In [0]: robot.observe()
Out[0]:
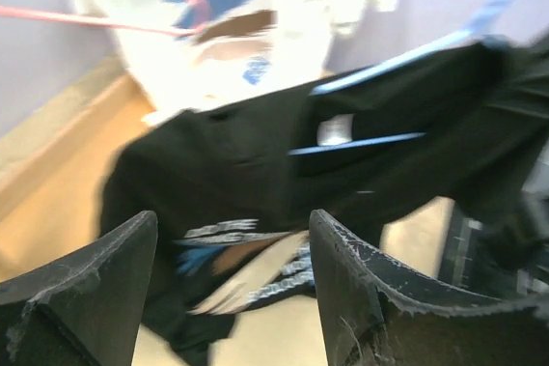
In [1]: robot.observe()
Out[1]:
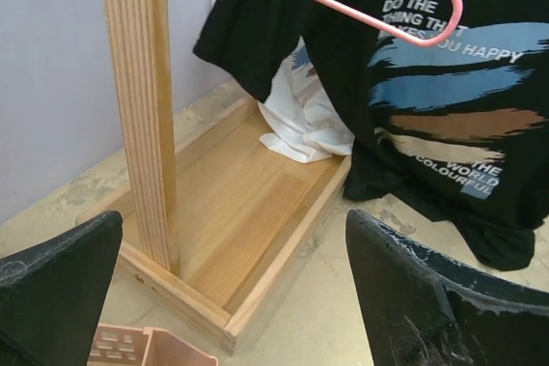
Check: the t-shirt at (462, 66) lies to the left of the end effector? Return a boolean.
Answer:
false
